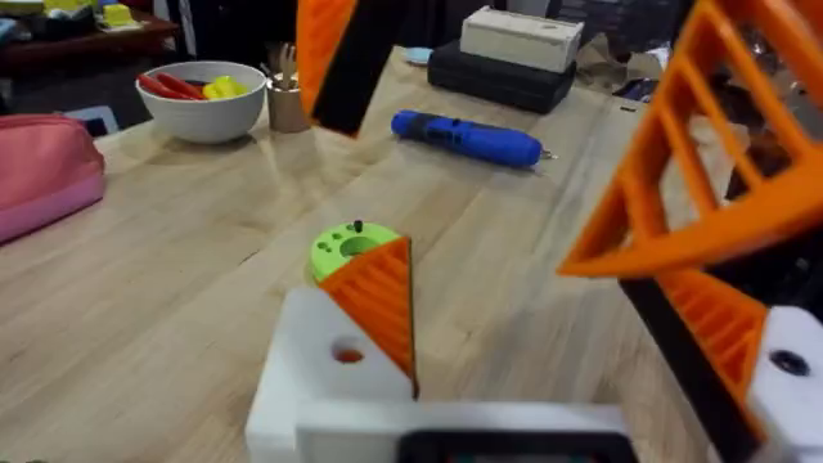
Need to know how long the blue screwdriver located at (498,145) is before moving on.
0.235 m

How wide must the gripper open to fit around the blue screwdriver located at (498,145)?
0.043 m

If you measured from the camera, would the white bowl located at (212,121) or the green round disc located at (341,243) be closer?
the green round disc

